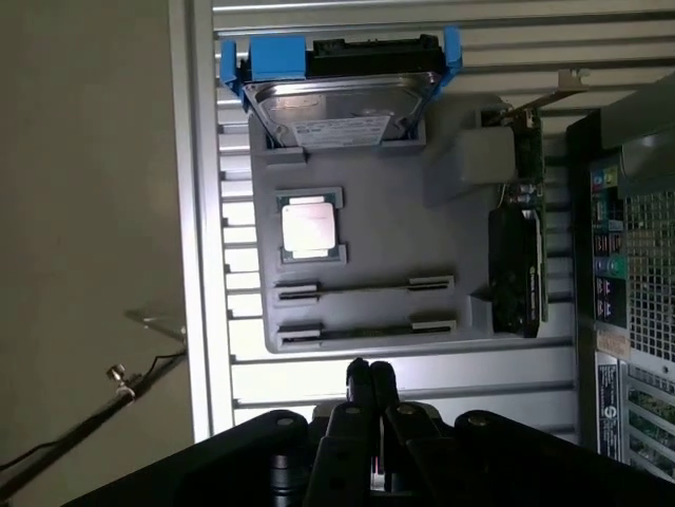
With depth measured from the camera, does `depth(the hard drive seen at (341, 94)) > depth(the square silver processor chip seen at (308, 224))` hold?
=> no
With depth measured from the camera, does `depth(the square silver processor chip seen at (308, 224)) < depth(the hard drive)` hold?
=> no
